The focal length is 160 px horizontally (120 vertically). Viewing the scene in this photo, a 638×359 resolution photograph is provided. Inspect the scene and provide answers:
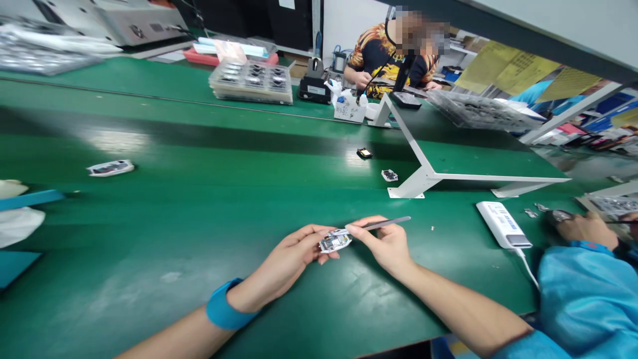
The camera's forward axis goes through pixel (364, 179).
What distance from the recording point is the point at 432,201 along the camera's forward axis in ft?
1.373

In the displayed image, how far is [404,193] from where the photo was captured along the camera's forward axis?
0.380m

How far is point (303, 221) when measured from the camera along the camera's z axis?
0.314 metres

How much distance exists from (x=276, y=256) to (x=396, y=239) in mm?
168

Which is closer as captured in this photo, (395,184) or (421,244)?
(421,244)

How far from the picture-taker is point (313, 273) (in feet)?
0.848

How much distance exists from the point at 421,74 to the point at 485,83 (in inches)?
20.81

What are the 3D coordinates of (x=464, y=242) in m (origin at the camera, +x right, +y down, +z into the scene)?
(0.229, 0.191, 0.361)

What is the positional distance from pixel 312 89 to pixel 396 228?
2.373 feet

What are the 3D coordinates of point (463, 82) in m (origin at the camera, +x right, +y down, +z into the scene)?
(0.312, -0.407, 0.501)

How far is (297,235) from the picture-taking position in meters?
0.247

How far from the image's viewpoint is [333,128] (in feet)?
1.887

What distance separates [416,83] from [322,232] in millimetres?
1186

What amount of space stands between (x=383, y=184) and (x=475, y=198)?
11.30 inches

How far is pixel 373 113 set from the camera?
0.633 m

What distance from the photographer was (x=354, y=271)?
0.270 meters

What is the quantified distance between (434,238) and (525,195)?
44.1 centimetres

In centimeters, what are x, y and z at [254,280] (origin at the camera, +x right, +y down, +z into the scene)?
(-12.9, 15.8, 18.6)

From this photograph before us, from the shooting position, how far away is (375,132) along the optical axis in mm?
654
